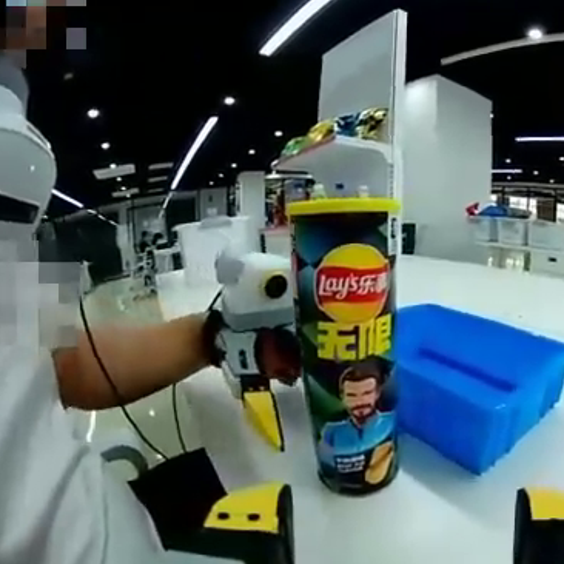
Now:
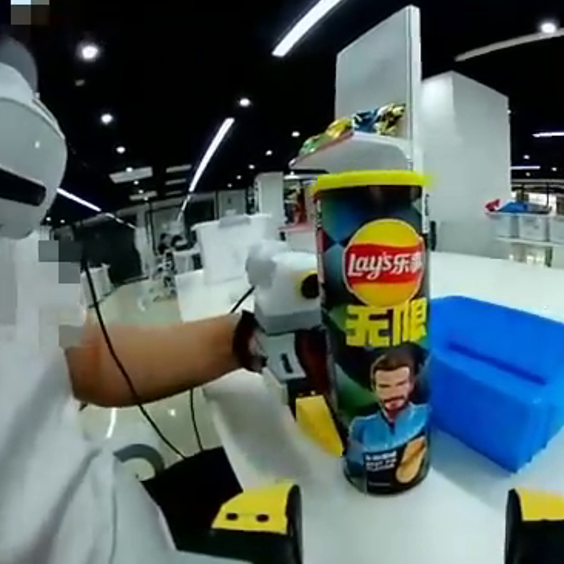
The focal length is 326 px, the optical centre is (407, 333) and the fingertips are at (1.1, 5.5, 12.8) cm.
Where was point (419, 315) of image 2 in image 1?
[385, 330]
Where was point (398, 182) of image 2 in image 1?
[365, 209]
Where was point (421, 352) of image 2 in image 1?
[386, 363]
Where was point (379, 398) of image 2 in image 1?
[347, 406]
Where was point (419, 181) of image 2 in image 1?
[386, 206]
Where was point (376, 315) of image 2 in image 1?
[344, 331]
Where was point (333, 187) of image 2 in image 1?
[306, 213]
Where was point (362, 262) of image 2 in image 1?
[332, 283]
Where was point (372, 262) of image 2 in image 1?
[340, 283]
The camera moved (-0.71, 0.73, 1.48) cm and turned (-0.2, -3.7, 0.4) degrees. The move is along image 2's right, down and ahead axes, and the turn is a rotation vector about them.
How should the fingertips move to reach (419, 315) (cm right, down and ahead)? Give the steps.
Match in image 1: (385, 330)
Lens distortion: small
Without the rotation = (385, 330) rotated by (0.2, 3.7, -0.4) degrees = (406, 329)
Shift in y = 329 - 315 = 14 px
Pixels from centre = 329 - 333 = -4 px
Depth = (focal length × move down - pixels from centre × move ahead) / shift = (326 × 0.73 - (-4) × 1.48) / 14 = (237.98 - (-5.92)) / 14 = 243.9 / 14 = 17.4 cm
Right of the camera = (x - centre x) × depth / focal length = (419 - 407) × 17.4 / 326 = 0.6 cm
Down from the camera = (y - centre y) × depth / focal length = (315 - 333) × 17.4 / 326 = -1.0 cm
Offset = (right, down, depth) - fingertips = (0.6, -1.0, 17.4) - (1.1, 5.5, 12.8) = (-0.5, -6.5, 4.6) cm
Would the fingertips close on that exact spot? no
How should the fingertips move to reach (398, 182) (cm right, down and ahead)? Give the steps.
Match in image 1: (365, 209)
Lens distortion: too large to triangulate
Depth ≈ 14.6 cm
Right of the camera ≈ -0.5 cm
Down from the camera ≈ -7.3 cm
Offset = (right, down, depth) - fingertips = (-0.5, -7.3, 14.6) - (1.1, 5.5, 12.8) = (-1.6, -12.8, 1.8) cm
Would the fingertips close on that exact spot? no
